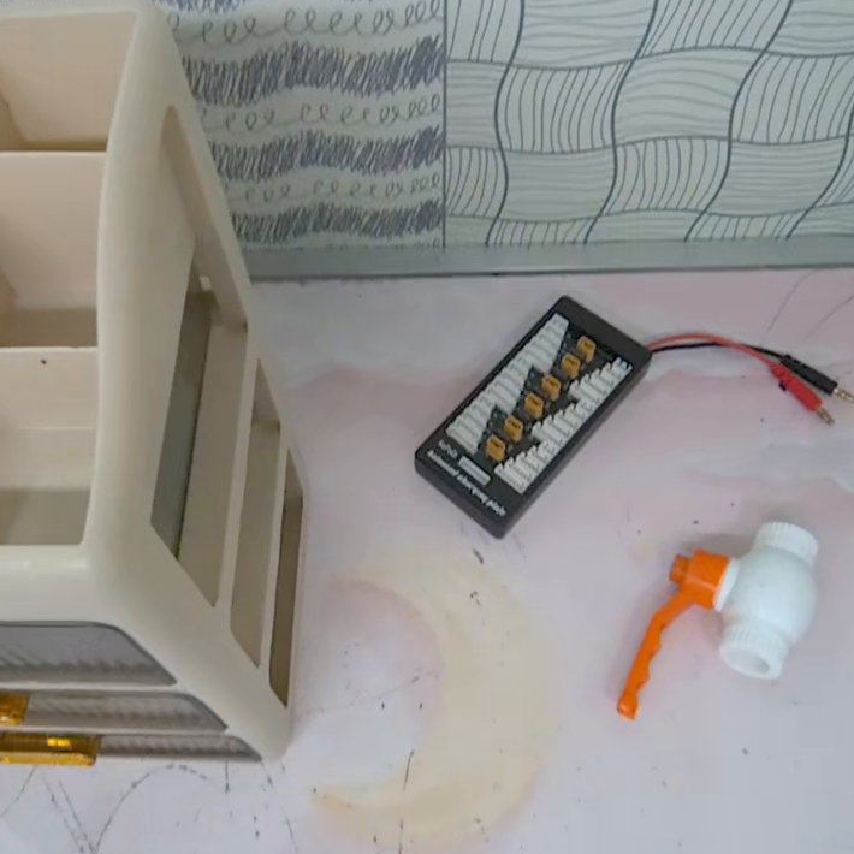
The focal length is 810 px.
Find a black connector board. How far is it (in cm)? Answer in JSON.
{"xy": [491, 457], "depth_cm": 47.1}
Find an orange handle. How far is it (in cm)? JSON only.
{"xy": [700, 571], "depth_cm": 42.0}
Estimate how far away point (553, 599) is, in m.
0.447
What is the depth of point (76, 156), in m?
0.216
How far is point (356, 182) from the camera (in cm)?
53.1
